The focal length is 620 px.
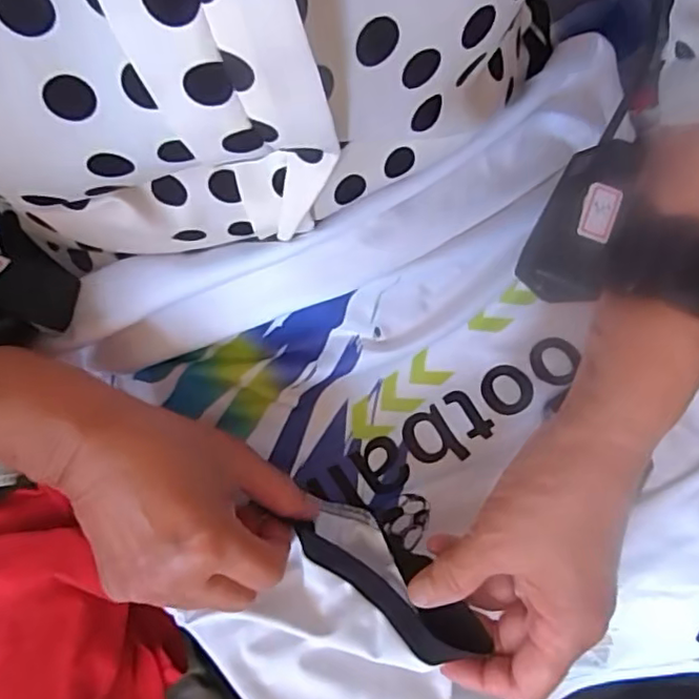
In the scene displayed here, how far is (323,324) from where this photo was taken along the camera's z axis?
32.9 centimetres

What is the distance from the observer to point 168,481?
285 millimetres

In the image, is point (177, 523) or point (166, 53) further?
point (177, 523)

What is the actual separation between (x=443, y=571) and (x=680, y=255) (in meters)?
0.170

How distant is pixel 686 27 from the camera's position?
0.861 ft

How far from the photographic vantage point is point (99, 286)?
0.321m

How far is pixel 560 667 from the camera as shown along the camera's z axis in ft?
0.843

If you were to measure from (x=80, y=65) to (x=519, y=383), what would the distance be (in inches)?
10.67

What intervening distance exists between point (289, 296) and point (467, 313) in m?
0.113

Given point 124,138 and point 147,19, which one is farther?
point 124,138

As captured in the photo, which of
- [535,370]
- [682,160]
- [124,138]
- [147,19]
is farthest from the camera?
[535,370]

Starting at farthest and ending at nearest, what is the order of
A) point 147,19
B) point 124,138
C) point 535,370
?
point 535,370, point 124,138, point 147,19

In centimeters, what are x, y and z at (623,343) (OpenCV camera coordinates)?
(11.4, -0.3, 25.5)

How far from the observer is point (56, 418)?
281mm

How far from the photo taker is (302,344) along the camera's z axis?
1.143ft

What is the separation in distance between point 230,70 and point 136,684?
1.160ft

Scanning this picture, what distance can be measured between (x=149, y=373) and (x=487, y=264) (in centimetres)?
20.2

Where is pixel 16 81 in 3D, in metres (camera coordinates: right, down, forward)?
(-0.101, -0.081, 0.190)

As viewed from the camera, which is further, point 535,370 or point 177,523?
point 535,370

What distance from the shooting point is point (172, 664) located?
1.250 ft

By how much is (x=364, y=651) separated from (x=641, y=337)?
0.628ft

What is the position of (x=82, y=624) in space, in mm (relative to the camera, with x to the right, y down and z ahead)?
(-160, 165, 381)

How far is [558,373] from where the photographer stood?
35.7 centimetres
